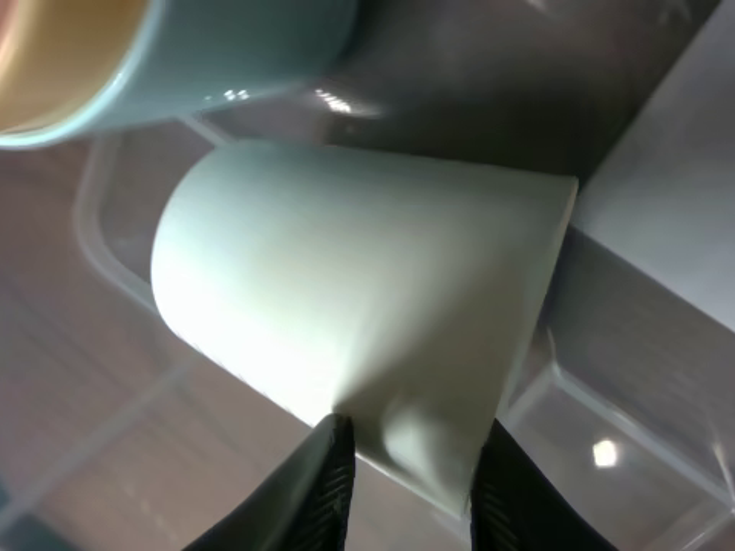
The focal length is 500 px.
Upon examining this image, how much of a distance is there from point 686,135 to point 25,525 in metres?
0.365

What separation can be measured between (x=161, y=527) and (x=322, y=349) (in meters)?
0.201

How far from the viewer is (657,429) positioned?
5.84 inches

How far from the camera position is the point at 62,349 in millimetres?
234

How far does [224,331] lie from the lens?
4.93 inches

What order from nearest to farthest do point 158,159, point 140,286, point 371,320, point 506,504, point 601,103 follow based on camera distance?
point 506,504 < point 371,320 < point 601,103 < point 158,159 < point 140,286

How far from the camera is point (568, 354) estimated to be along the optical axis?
0.151 meters

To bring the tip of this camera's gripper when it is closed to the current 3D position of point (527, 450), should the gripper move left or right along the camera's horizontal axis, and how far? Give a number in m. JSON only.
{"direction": "right", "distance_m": 0.048}

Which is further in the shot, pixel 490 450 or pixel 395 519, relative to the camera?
pixel 395 519

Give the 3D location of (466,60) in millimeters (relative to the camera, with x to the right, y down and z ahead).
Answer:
(28, -60, 137)

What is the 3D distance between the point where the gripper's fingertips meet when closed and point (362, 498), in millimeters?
118

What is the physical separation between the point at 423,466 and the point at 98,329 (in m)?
0.181

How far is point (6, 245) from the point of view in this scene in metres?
0.225

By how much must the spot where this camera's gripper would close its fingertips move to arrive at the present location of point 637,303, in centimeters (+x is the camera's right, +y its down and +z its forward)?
(7.2, -2.6, 4.5)

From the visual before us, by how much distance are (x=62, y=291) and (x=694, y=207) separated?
240 millimetres

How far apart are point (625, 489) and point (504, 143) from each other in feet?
0.394

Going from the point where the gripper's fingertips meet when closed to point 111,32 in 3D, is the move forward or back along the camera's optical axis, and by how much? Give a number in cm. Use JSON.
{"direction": "back", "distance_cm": 2.9}

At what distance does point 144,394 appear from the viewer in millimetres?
224

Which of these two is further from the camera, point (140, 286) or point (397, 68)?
point (140, 286)

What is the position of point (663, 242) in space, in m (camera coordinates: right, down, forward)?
(0.083, -0.009, 0.132)

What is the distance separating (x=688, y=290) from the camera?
13.3 centimetres

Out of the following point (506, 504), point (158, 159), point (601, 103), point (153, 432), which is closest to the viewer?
point (506, 504)

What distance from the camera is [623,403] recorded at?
15.0cm

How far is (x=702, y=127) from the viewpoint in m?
0.120

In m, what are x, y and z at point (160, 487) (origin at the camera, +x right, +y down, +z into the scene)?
(-0.097, 0.100, 0.241)

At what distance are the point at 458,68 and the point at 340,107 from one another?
1.49 inches

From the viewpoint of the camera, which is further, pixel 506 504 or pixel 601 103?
pixel 601 103
